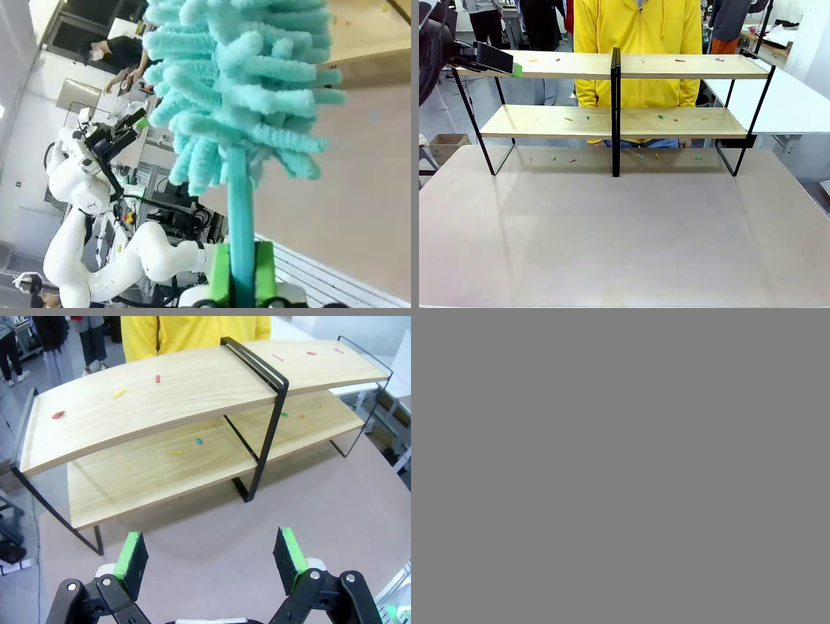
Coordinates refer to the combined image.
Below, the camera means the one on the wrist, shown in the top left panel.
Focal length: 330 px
Prompt: Say which is more distant from the camera: the surface at column 145, row 214 or the surface at column 74, row 4.
Response: The surface at column 74, row 4.

Prompt: Say which is more distant from the camera: the surface at column 148, row 240 or the surface at column 368, row 112.
Response: The surface at column 148, row 240.

Prompt: Say which is more distant from the camera: the surface at column 121, row 2 or the surface at column 234, row 215.
Response: The surface at column 121, row 2.

Prompt: Tell me the distance from the viewpoint to the surface at column 63, row 242.
Response: 96.3 centimetres.

Prompt: Judging from the image, how far is the surface at column 63, row 242 from the surface at column 148, row 240?
Response: 28.8 centimetres.

